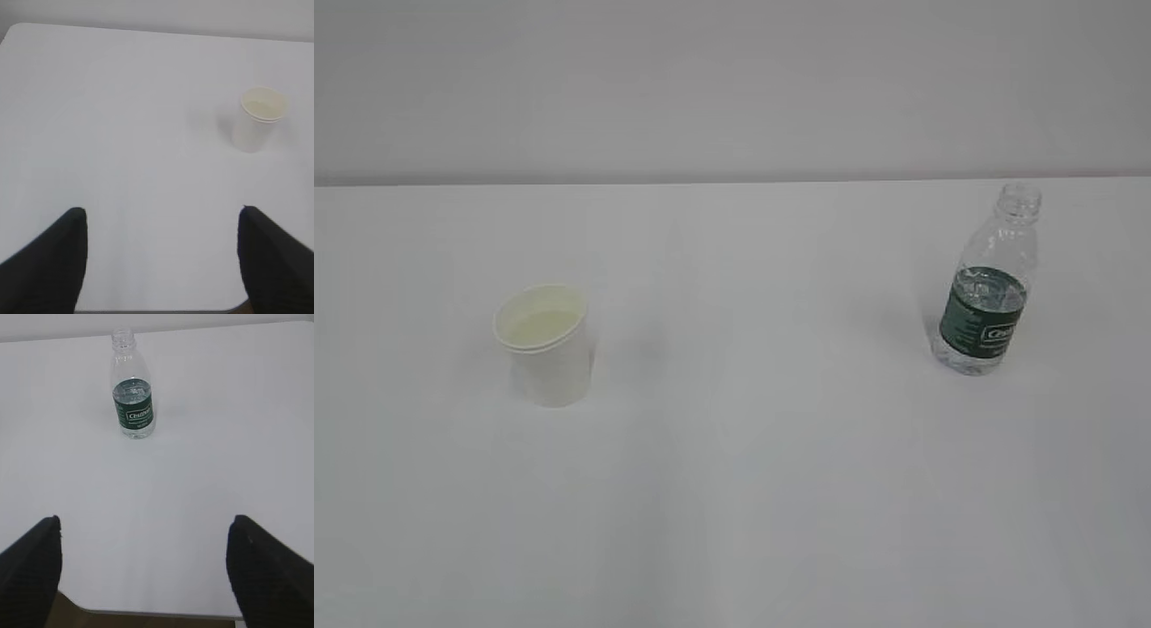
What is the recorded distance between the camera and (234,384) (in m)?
0.590

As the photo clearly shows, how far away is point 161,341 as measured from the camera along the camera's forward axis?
27.20 inches

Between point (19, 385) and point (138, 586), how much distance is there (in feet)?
1.525

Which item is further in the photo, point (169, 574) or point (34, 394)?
point (34, 394)

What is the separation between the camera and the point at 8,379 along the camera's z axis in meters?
0.638

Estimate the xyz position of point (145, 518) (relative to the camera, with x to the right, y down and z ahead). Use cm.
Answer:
(-1.6, 6.4, 43.6)

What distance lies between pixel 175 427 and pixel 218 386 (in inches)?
4.96

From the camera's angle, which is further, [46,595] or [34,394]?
[34,394]

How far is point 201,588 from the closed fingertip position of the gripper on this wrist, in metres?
0.286

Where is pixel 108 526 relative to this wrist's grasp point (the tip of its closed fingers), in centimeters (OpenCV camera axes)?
(-5.9, 5.3, 31.0)

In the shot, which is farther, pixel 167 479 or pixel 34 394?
pixel 34 394

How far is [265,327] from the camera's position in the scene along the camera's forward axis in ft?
2.277

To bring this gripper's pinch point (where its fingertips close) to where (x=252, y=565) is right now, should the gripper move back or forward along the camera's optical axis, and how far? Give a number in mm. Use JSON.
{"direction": "back", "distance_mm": 24}

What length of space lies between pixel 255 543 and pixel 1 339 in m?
0.846

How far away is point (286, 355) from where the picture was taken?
0.630 m

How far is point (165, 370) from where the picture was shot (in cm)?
62.9

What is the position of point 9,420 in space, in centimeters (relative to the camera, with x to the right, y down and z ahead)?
(-26.4, -9.0, 56.5)

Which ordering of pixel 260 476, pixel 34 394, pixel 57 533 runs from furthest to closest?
pixel 34 394
pixel 260 476
pixel 57 533

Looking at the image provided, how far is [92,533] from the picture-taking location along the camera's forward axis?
427mm

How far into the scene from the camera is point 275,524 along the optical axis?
1.377ft

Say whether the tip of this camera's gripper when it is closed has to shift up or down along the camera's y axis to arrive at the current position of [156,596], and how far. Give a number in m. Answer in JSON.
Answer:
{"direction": "down", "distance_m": 0.123}

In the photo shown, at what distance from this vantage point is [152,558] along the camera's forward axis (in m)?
0.402

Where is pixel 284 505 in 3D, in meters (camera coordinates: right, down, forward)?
(0.169, 0.045, 0.436)

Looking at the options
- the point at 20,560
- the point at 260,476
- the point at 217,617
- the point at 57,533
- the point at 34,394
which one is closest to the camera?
the point at 20,560

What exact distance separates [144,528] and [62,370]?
401mm
